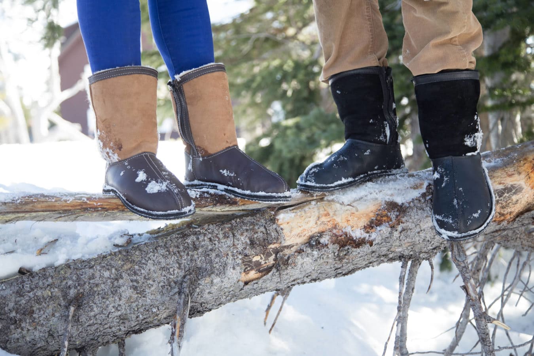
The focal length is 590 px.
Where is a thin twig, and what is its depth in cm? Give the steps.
Location: (284, 299)
Edge pixels: (269, 333), (288, 286)
Apparent size = √((288 - 269)² + (333 - 286)²) = 51 px
True size ≈ 12.7 cm
Distance = focal length · true size / apparent size = 590 · 12.7 / 51 = 146.9 cm
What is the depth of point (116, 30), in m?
1.232
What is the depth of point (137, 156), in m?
1.270
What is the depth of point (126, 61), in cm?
125.5
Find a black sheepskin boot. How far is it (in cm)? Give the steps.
Location: (454, 153)
Edge pixels: (443, 71), (465, 238)
Apparent size = √((465 - 443)² + (238 - 71)²) = 168 px
True size ≈ 38.1 cm
Distance = focal length · true size / apparent size = 590 · 38.1 / 168 = 133.8 cm
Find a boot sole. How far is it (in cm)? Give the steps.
Location: (240, 192)
Edge pixels: (184, 182), (290, 201)
Apparent size = √((290 - 184)² + (201 - 182)²) = 108 px
True size ≈ 23.7 cm
Distance = focal length · true size / apparent size = 590 · 23.7 / 108 = 129.5 cm
